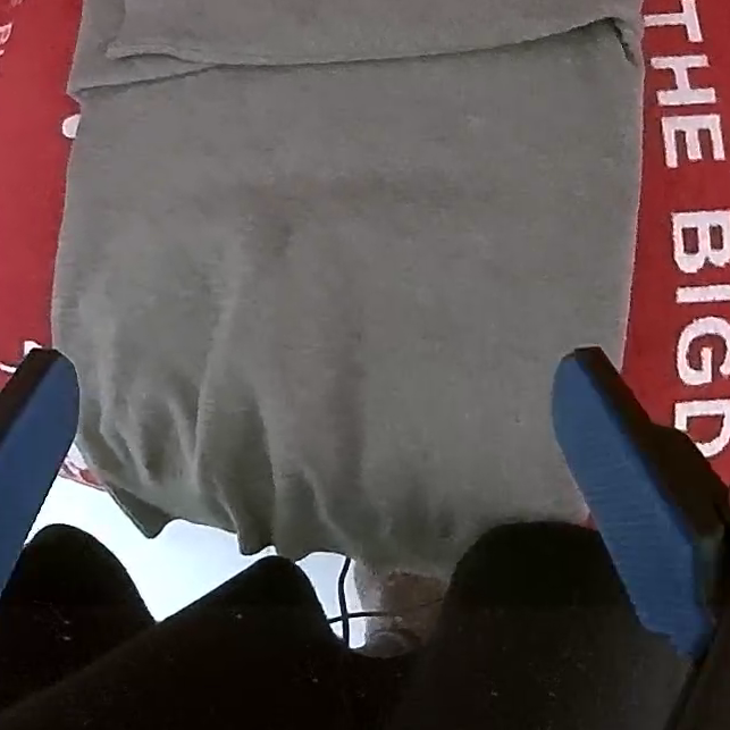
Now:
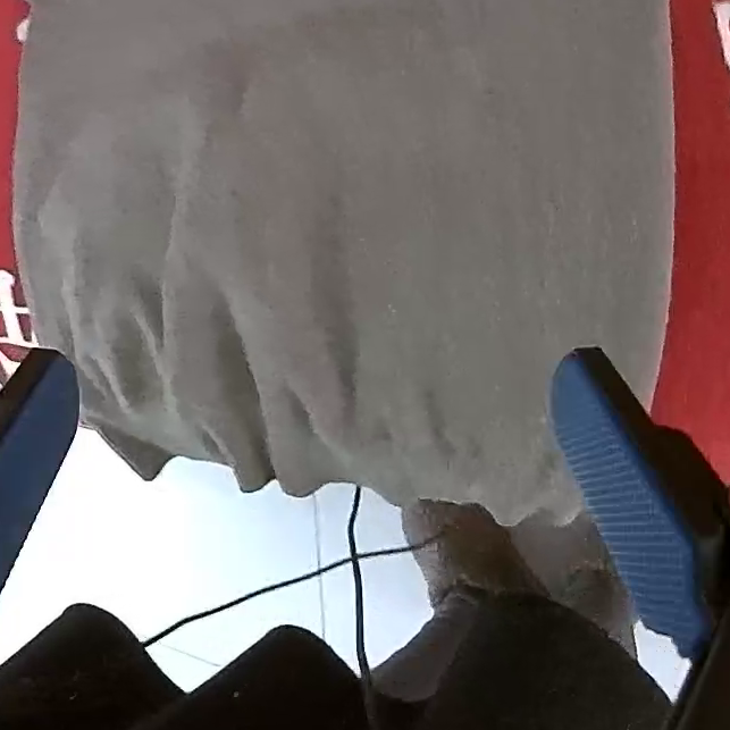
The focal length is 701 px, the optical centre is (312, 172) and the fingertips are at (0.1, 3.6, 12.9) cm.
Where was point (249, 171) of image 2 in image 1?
[287, 303]
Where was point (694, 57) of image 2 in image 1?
[651, 255]
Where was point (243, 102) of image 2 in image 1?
[287, 246]
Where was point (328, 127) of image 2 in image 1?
[357, 276]
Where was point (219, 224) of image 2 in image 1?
[258, 343]
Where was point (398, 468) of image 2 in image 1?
[383, 545]
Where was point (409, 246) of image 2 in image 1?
[413, 376]
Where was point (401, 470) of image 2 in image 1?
[385, 546]
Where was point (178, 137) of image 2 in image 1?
[222, 262]
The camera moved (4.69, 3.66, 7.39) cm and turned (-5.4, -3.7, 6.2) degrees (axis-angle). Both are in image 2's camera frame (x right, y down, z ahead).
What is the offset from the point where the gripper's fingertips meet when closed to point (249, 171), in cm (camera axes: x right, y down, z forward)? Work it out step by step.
In image 1: (287, 303)
Lens distortion: small
Corrected for the turn = (287, 303) rotated by (5.4, 3.7, -6.2) degrees = (343, 235)
Shift in x = 343 - 249 = 94 px
Pixels from centre = 343 - 312 = 31 px
Depth = (focal length · move right - pixels from centre · move ahead) / shift = (701 · 4.69 - 31 · 7.39) / 94 = (3287.69 - 229.09) / 94 = 3058.6 / 94 = 32.5 cm
Right of the camera = (x - centre x) · depth / focal length = (249 - 312) · 32.5 / 701 = -2.9 cm
Down from the camera = (y - centre y) · depth / focal length = (171 - 172) · 32.5 / 701 = 0.0 cm
From the fingertips = (right, down, depth) - fingertips = (-2.9, 0.0, 32.5) - (0.1, 3.6, 12.9) = (-3.0, -3.6, 19.6) cm
Would closing now pinch that exact spot? no
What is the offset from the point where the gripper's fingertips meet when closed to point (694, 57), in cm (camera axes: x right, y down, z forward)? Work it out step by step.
In image 1: (651, 255)
Lens distortion: too large to triangulate
Estimated depth ≈ 23.7 cm
Right of the camera ≈ 14.6 cm
Down from the camera ≈ -4.4 cm
From the fingertips = (right, down, depth) - fingertips = (14.6, -4.4, 23.7) - (0.1, 3.6, 12.9) = (14.5, -8.0, 10.8) cm
Would closing now pinch that exact spot? no
